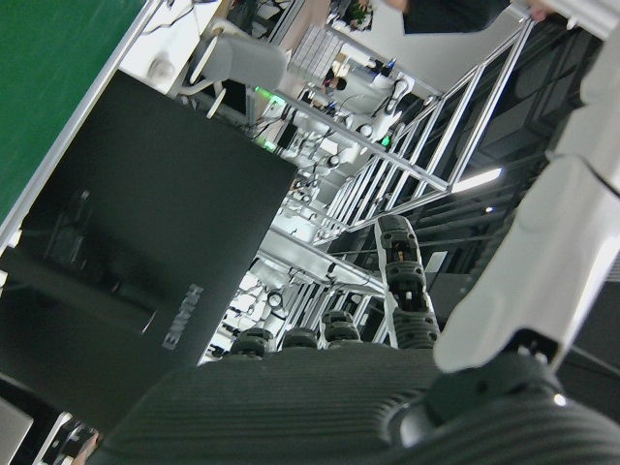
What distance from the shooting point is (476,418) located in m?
0.065

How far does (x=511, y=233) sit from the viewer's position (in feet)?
0.253

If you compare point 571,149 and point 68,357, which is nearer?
point 571,149

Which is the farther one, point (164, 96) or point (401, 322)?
point (164, 96)

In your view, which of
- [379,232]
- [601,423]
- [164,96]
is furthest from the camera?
[164,96]

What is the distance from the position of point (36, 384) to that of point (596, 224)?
0.729 metres

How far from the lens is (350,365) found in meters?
0.091

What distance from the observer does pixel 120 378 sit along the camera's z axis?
25.04 inches

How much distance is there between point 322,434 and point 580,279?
0.158 ft

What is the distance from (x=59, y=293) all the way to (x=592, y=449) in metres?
0.618

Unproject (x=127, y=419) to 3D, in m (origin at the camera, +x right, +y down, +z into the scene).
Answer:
(-0.034, 0.034, 0.083)

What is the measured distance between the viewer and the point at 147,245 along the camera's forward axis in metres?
0.605

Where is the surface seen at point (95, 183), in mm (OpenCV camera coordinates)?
(-281, -68, 584)

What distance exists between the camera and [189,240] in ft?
2.007

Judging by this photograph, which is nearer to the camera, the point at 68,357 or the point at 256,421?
the point at 256,421

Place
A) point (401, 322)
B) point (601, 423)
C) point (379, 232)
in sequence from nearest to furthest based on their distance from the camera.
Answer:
1. point (601, 423)
2. point (401, 322)
3. point (379, 232)

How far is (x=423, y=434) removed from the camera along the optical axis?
7.2 cm

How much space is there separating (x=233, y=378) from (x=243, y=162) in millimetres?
539

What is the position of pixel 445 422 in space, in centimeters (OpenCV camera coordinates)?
(2.1, 3.0, 7.2)

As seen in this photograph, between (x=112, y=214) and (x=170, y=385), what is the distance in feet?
1.833

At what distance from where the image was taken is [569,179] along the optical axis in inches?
2.84

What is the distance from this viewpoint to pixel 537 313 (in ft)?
0.226
